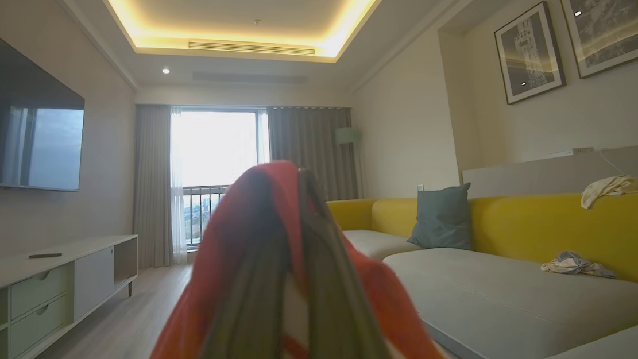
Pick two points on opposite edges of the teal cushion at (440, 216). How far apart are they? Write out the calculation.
True span ≈ 34.1 cm
Endpoints: (417, 216), (470, 216)
Apparent span = 470 − 417 = 53 px
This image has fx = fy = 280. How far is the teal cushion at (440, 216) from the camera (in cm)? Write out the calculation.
Depth = focal length × true span / apparent span = 280 × 34.1 / 53 = 180.2 cm
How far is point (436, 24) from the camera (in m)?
2.399
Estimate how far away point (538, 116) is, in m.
1.823
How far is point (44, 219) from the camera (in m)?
1.694
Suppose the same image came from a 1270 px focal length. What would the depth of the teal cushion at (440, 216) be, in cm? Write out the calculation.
Depth = focal length × true span / apparent span = 1270 × 34.1 / 53 = 817.1 cm
